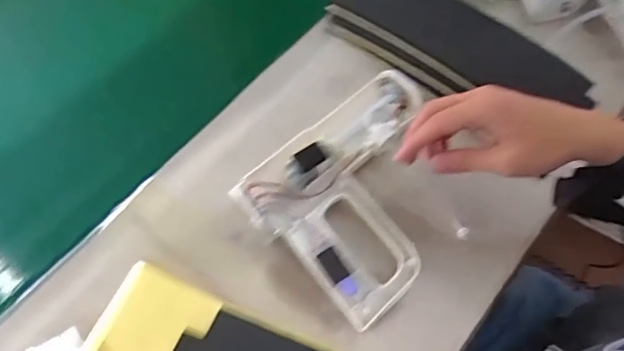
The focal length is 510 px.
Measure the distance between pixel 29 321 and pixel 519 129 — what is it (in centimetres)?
46.1

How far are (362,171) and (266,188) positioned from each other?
0.328 feet

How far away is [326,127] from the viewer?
1.788ft

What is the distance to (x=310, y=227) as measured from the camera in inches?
18.88

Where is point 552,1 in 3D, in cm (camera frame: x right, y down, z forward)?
(27.4, -19.7, 57.6)

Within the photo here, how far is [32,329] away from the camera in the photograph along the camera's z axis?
473 mm

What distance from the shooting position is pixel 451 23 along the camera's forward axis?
0.562 meters

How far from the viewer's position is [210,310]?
0.463 metres

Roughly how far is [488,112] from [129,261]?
350 mm

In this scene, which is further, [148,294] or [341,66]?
[341,66]

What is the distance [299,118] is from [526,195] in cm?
24.5

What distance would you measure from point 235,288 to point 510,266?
25.9 cm

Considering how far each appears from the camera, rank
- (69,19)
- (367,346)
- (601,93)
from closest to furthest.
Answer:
(367,346) → (601,93) → (69,19)

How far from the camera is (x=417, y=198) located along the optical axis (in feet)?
1.651

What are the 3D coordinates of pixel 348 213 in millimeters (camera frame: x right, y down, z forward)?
(37, 38, 507)

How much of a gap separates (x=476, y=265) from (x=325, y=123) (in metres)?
0.209

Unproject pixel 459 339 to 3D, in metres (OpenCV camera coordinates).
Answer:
(0.133, 0.148, 0.448)

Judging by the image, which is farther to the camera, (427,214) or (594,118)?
(427,214)

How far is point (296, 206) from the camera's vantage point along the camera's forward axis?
1.635ft

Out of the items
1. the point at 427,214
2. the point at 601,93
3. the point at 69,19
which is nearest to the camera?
the point at 427,214

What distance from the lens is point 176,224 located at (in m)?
0.505

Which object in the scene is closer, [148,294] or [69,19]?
[148,294]

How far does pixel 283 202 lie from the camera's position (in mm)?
497
